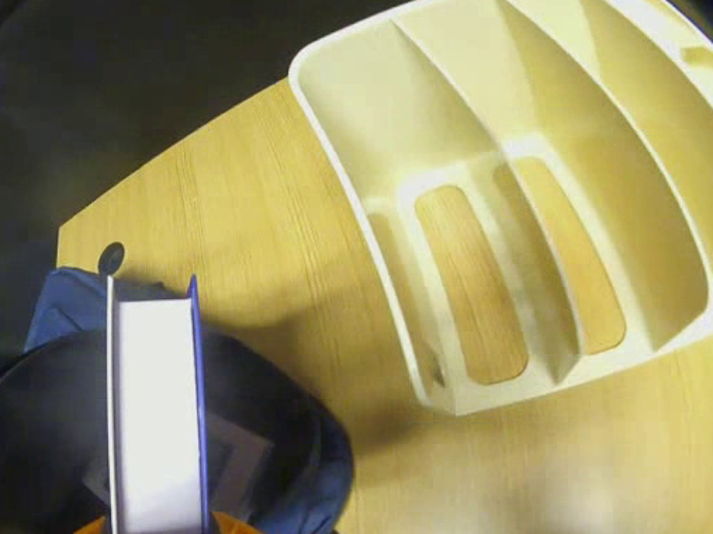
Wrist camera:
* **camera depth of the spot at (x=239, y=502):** 31 centimetres
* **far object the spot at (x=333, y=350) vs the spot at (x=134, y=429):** The spot at (x=333, y=350)
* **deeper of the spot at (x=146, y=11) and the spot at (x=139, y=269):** The spot at (x=139, y=269)
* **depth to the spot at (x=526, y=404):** 33 centimetres
